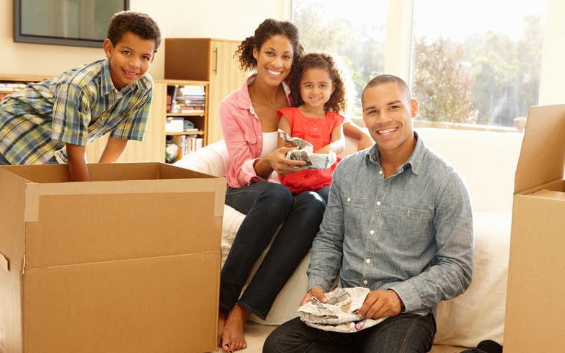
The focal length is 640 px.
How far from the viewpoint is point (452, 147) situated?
9.11ft

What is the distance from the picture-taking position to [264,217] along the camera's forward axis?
7.07ft

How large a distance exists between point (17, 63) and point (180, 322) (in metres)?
3.38

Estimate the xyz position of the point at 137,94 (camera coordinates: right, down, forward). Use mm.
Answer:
(-522, -294, 2303)

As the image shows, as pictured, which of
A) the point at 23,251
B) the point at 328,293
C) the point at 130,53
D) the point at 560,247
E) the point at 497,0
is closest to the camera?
the point at 560,247

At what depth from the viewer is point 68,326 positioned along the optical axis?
1.59 m

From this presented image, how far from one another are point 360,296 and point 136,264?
1.99ft

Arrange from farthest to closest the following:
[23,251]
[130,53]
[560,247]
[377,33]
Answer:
[377,33], [130,53], [23,251], [560,247]

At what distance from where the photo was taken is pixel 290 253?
2.14 m

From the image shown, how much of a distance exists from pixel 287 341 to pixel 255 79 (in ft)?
4.09

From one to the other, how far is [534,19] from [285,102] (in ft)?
7.87

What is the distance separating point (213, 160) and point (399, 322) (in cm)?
135

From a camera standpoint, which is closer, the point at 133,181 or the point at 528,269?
the point at 528,269

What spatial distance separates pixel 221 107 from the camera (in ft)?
8.50

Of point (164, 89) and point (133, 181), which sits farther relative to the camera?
point (164, 89)

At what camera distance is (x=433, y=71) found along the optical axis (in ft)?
15.8

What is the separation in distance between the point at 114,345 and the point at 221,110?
1.17 metres

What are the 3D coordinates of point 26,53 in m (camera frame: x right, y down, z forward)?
(-1.82, -0.87, 4.54)

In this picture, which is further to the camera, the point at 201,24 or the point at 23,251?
the point at 201,24

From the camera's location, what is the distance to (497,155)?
271cm

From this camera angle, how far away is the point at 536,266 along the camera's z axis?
1287mm

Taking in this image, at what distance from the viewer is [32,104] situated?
225 cm

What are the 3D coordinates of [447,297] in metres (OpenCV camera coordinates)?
(0.44, 0.33, 1.72)
